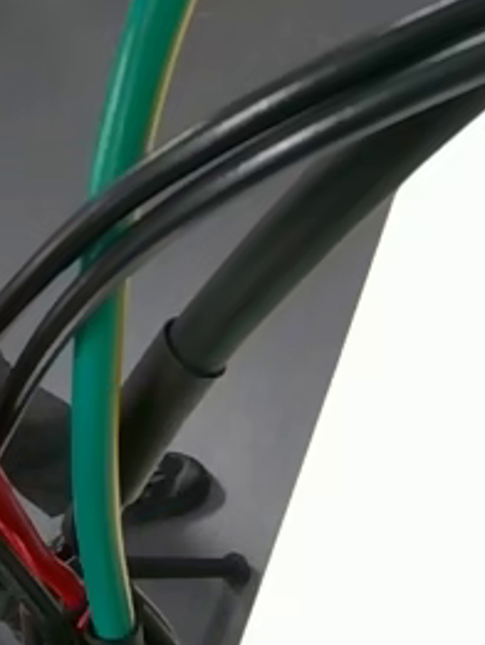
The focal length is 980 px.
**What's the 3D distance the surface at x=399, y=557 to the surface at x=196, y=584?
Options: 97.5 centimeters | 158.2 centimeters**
97.5 centimeters

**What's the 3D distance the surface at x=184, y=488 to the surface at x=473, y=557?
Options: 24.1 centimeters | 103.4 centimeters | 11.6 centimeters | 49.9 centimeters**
103.4 centimeters

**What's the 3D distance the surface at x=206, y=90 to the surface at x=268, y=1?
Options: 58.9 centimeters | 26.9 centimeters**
26.9 centimeters

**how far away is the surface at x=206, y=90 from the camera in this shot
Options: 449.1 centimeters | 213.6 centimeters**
213.6 centimeters

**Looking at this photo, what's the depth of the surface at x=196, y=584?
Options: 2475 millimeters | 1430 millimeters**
1430 millimeters

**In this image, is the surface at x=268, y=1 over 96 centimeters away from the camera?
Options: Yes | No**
Yes

